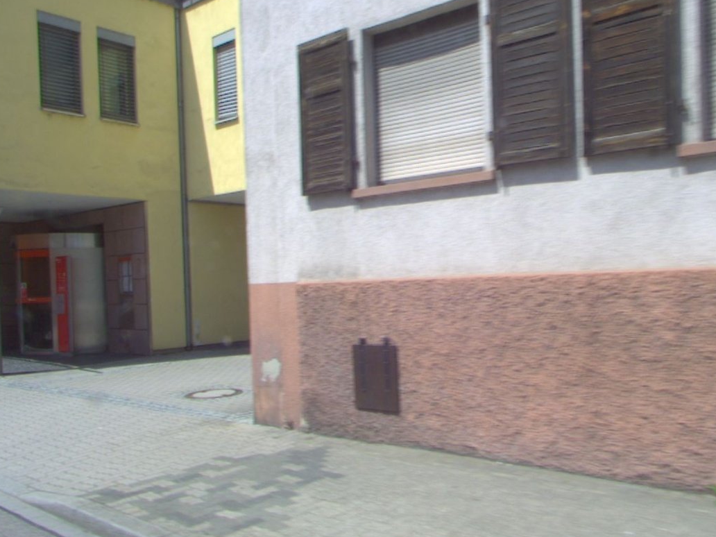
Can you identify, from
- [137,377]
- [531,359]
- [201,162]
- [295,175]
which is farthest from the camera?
[201,162]

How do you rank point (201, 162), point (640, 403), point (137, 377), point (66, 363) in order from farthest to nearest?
point (201, 162) → point (66, 363) → point (137, 377) → point (640, 403)

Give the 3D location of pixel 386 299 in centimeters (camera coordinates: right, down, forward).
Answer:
(26, 26, 593)

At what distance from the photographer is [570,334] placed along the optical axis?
4.74m

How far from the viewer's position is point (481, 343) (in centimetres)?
526

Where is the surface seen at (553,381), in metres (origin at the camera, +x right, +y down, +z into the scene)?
(1.43, 0.80, 4.82)

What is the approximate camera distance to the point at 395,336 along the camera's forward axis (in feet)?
19.2

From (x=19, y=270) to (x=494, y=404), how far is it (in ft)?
53.2

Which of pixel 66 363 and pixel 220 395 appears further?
pixel 66 363

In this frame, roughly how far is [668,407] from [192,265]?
12.2m

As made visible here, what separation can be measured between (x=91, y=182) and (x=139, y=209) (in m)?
1.20

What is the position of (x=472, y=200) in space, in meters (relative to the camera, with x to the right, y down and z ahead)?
(0.93, -0.53, 5.40)

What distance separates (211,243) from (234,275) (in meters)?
0.90

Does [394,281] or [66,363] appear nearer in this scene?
[394,281]

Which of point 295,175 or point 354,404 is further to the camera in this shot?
point 295,175

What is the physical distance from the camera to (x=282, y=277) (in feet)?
23.0

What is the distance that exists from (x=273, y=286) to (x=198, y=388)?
3.51 meters

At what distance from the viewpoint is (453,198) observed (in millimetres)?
5517

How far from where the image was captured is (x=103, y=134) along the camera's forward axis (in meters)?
13.8

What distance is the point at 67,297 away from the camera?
48.6ft

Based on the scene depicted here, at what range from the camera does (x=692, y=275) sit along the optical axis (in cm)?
416

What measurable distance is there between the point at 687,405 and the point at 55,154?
12.0 metres

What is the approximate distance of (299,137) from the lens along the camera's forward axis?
22.3ft
